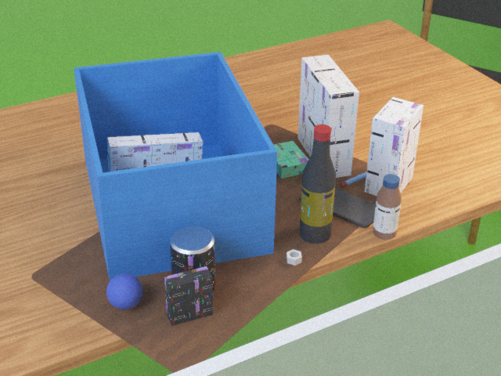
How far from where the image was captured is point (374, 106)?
194.4 centimetres

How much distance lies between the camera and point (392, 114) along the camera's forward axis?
5.120 feet

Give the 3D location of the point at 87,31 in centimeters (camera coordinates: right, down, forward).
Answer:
(-85.2, -81.5, 422.1)

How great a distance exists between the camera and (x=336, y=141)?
5.367 ft

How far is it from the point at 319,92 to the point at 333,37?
69.0cm

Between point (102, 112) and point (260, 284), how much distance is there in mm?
524

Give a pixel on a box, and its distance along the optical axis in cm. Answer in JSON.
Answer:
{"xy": [290, 160], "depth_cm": 169.4}

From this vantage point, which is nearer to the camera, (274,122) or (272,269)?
(272,269)

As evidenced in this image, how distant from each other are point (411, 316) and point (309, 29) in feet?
11.272

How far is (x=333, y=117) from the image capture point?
1.602 meters

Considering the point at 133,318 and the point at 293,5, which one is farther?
the point at 293,5

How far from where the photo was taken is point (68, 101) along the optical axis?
1.948 m

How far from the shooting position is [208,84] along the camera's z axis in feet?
5.571

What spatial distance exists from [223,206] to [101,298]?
10.27 inches

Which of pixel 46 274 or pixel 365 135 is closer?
pixel 46 274

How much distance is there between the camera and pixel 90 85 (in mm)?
1627

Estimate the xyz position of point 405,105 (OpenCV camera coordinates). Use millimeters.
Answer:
(304, -163, 1592)

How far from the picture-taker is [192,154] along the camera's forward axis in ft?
4.937
